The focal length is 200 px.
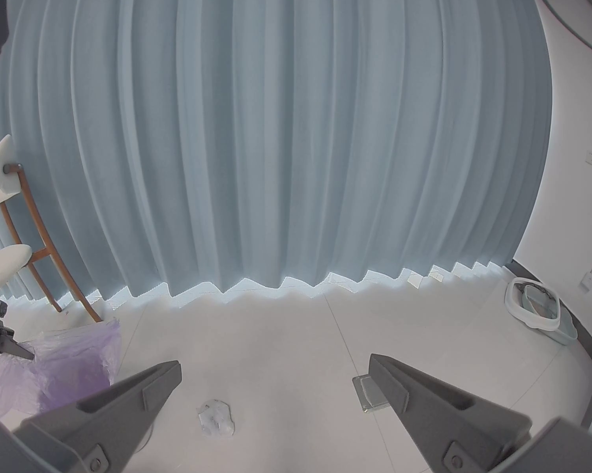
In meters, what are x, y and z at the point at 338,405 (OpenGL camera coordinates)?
(0.124, -0.446, -0.437)

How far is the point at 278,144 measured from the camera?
0.583 meters

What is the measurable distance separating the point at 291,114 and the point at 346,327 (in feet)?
2.426

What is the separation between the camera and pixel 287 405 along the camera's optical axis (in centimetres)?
43.3

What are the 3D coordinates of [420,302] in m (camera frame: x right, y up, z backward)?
(0.560, -0.276, -0.806)

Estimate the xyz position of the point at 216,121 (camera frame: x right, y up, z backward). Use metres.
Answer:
(-0.225, 0.347, -0.546)

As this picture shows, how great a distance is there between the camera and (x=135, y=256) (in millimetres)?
675

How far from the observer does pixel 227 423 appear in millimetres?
354

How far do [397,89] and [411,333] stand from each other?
0.842 m

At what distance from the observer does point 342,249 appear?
2.795ft

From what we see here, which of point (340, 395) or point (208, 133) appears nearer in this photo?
point (340, 395)

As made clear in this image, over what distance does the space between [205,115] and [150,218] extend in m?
0.367

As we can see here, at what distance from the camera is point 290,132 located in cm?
62.5

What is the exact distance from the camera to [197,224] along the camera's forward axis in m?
0.715

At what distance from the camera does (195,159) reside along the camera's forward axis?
0.594 m

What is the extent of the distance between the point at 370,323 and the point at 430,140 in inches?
28.09

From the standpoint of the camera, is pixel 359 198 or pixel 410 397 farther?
pixel 359 198

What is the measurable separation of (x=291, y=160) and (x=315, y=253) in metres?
0.352

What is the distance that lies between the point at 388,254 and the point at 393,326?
1.052 ft

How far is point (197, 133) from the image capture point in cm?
54.2

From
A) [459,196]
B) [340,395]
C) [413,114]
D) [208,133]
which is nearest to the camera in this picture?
[340,395]

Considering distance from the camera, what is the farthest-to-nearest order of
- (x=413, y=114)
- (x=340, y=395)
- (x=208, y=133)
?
(x=413, y=114) → (x=208, y=133) → (x=340, y=395)
